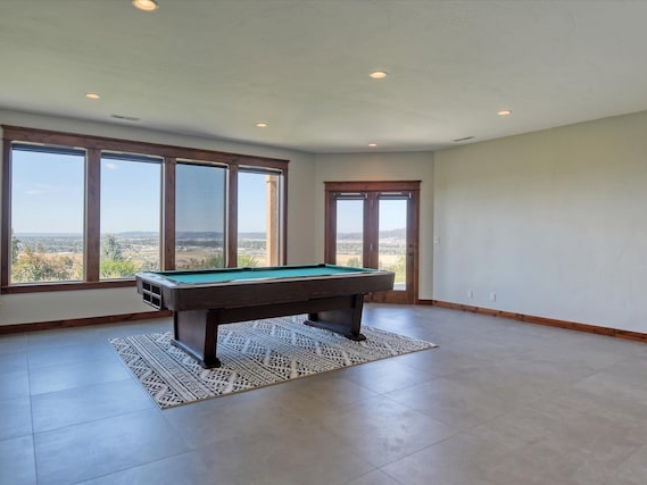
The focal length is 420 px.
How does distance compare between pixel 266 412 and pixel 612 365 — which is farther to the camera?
pixel 612 365

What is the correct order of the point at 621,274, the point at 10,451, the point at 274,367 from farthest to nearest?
the point at 621,274 > the point at 274,367 > the point at 10,451

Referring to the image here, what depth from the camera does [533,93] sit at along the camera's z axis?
450 cm

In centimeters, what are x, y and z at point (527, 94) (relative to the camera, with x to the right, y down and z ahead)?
(218, -159, 453)

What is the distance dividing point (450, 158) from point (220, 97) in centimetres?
445

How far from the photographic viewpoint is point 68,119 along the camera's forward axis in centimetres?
550

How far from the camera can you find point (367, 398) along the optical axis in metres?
3.31

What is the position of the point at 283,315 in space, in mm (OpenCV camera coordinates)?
(-437, 795, 4542)

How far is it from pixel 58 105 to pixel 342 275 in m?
3.94

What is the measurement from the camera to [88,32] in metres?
3.09

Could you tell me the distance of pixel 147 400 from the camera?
3.18 m

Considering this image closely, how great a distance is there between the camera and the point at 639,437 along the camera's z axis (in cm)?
274

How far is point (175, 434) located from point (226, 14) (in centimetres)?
282

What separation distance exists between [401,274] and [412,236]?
731 mm

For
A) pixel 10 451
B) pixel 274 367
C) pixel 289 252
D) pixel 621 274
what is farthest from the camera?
pixel 289 252

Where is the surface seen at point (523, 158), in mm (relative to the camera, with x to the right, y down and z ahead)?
(3044, -1281, 6426)

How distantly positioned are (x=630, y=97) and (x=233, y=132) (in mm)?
4987

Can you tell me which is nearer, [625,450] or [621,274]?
[625,450]

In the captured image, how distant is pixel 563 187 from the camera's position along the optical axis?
5984 millimetres

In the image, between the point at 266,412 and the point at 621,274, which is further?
the point at 621,274

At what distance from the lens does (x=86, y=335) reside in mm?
5077

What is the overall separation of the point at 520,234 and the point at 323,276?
3.62 m

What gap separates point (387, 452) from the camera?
2.48m
